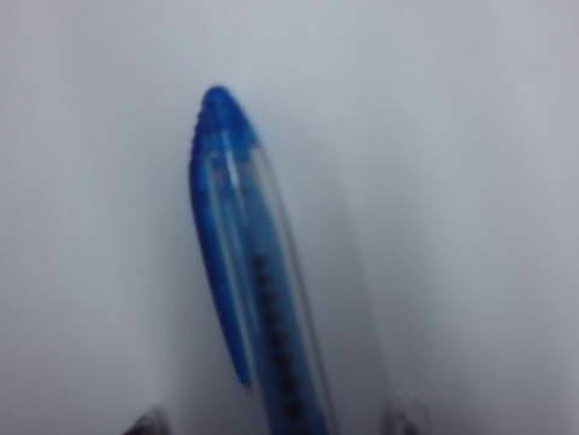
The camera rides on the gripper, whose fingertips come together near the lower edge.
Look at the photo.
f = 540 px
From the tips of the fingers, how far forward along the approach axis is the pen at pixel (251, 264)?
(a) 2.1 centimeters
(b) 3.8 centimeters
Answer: (a) 2.1 centimeters
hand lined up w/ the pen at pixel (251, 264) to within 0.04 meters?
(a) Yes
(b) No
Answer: (a) Yes
